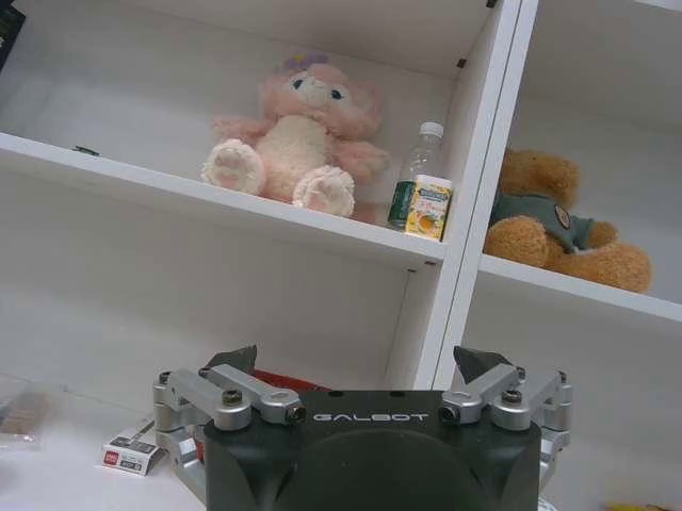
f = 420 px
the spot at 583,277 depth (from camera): 50.5 cm.
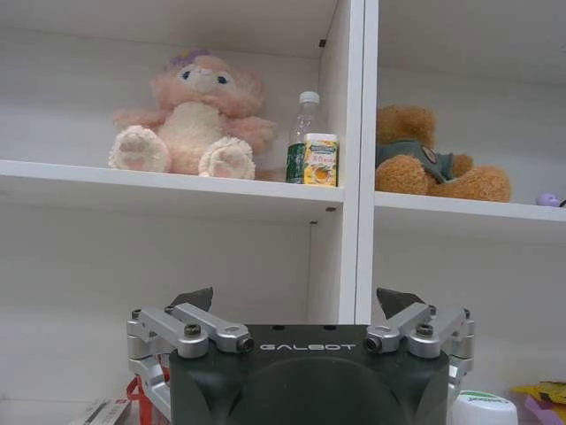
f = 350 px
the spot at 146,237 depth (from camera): 62.3 cm.
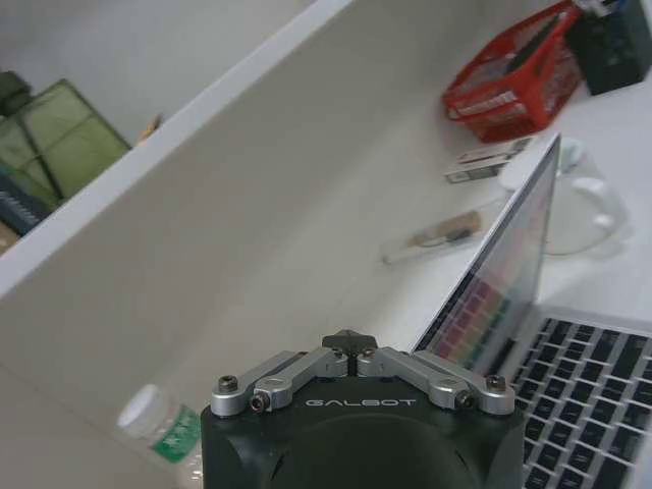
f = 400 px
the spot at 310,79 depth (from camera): 55.0 cm.
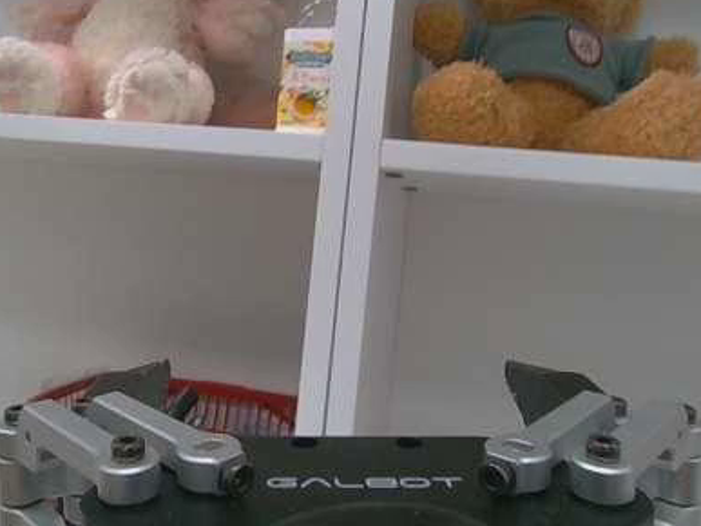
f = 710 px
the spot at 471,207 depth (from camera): 69.0 cm.
